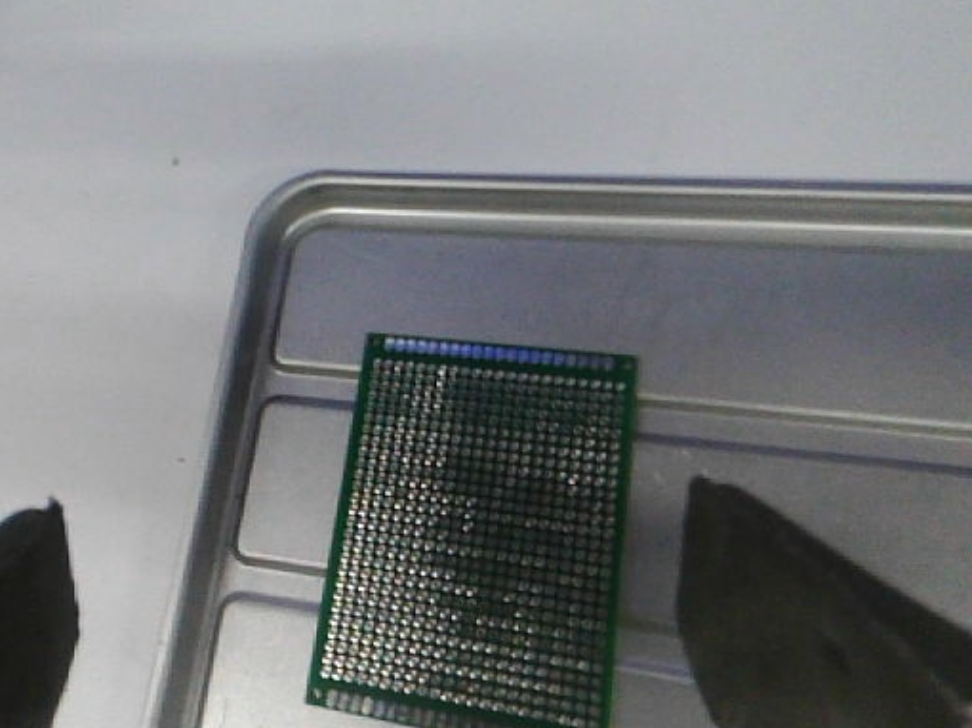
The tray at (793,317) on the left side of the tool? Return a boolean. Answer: False
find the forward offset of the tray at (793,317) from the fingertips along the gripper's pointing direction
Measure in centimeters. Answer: 7.6 cm.
